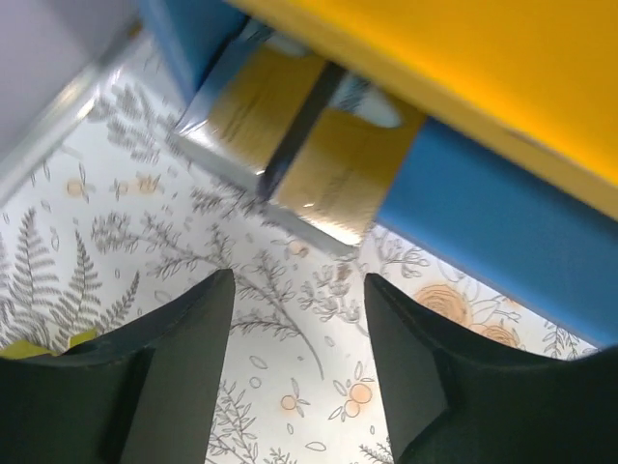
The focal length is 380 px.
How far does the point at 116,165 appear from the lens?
225mm

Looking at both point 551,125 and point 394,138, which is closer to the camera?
point 551,125

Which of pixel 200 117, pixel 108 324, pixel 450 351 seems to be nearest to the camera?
pixel 450 351

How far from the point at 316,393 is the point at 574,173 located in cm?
17.5

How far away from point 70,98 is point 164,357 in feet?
0.745

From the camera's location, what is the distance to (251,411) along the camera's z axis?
8.47 inches

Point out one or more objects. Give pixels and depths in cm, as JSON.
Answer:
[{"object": "gold-and-silver toothpaste box", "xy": [333, 174], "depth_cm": 18.0}, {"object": "lowest yellow board", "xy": [464, 78], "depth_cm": 9.2}]

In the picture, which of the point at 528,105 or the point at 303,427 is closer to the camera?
the point at 528,105

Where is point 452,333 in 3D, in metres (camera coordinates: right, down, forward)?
(0.035, 0.022, 0.087)

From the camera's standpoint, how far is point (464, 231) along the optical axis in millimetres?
226

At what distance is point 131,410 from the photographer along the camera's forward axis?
2.53 inches

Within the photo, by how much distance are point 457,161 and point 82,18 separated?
0.250 meters

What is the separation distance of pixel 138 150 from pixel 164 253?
65mm

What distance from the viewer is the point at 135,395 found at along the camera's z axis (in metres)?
0.066

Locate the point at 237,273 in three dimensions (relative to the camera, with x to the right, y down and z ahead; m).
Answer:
(-0.038, 0.022, 0.223)

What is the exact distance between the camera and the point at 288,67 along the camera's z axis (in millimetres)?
183

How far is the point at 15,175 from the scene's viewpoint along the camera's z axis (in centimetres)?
22.2

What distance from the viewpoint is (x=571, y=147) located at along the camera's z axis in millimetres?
92
